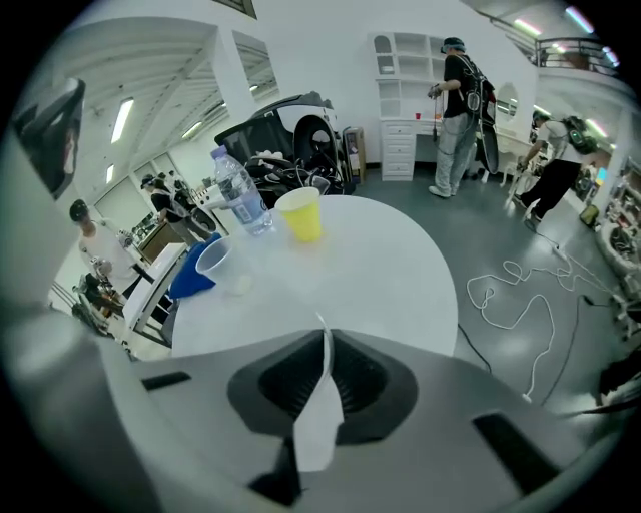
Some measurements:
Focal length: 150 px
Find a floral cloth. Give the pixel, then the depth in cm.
I can't tell, because I don't see any floral cloth.
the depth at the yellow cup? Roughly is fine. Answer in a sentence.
The yellow cup sits 22 centimeters from the camera.
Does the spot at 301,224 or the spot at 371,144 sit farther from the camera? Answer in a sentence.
From the camera's viewpoint, the farther of the spot at 301,224 and the spot at 371,144 is the spot at 371,144.
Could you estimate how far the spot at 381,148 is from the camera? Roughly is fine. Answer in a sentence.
From where the picture was taken, the spot at 381,148 is about 159 centimeters away.
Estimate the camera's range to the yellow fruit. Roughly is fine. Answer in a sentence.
The camera can't see the yellow fruit from here.
